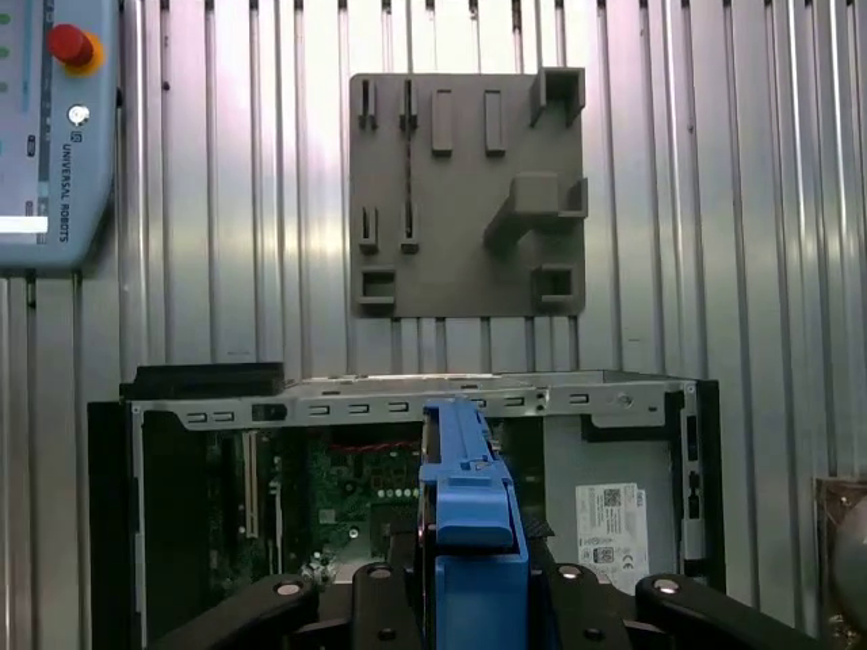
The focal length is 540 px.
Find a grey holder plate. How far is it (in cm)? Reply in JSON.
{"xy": [468, 199], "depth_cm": 47.8}
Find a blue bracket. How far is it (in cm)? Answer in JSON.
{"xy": [482, 558], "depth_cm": 12.2}
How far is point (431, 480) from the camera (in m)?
0.149
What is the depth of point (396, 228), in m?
0.475
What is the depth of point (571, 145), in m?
0.485
